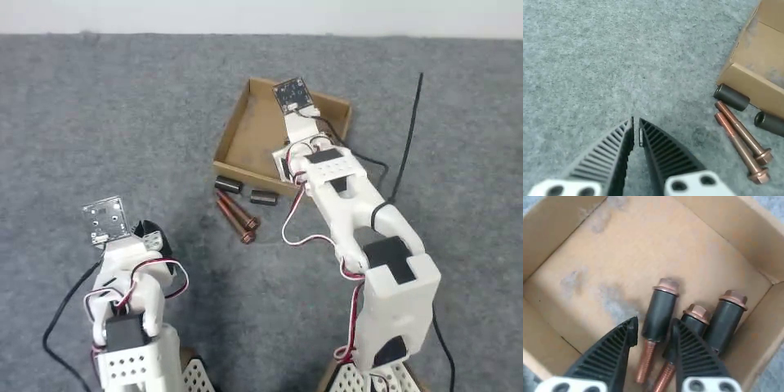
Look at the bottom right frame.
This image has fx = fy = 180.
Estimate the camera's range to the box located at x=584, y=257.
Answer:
Close to 15.6cm.
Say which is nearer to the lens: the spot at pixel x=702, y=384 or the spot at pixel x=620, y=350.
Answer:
The spot at pixel x=702, y=384 is closest.
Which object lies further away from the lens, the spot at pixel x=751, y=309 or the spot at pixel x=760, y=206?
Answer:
The spot at pixel x=751, y=309 is deeper.
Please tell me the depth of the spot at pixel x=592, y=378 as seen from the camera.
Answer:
The spot at pixel x=592, y=378 sits about 7.9cm away.
